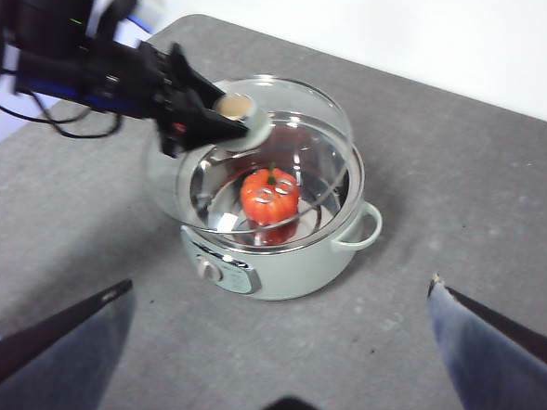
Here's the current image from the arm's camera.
the orange pumpkin seen at [268, 198] distance from lens = 21.1 inches
farther from camera (the lid seen at [285, 114] vs the pot seen at [285, 262]) = The lid
the spot at pixel [288, 250] camera range = 17.9 inches
the spot at pixel [320, 304] vs the spot at pixel [382, 153] nearer camera = The spot at pixel [320, 304]
